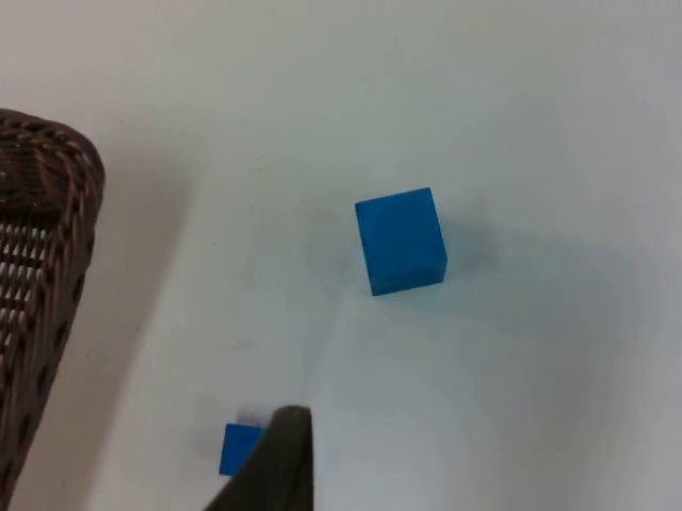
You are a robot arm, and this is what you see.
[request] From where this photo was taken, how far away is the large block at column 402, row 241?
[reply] 39.9 cm
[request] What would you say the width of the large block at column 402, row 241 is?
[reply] 5.0 cm
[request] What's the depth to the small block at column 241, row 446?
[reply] 39.1 cm
